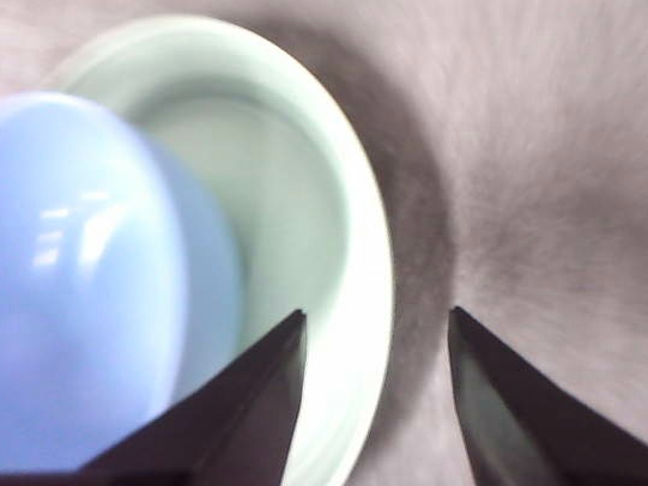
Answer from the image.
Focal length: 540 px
The plate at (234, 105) lies to the gripper's left.
In the pointing direction, the distance still to close between the jaws and the plate is 0.11 metres.
To line up on the plate, the camera view shows the gripper should go up.
